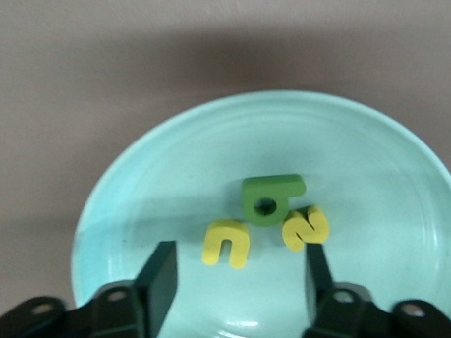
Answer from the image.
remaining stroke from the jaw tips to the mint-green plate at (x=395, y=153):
3 centimetres
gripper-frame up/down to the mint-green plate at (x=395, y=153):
Up 4 centimetres
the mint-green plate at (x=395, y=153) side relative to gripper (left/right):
Right
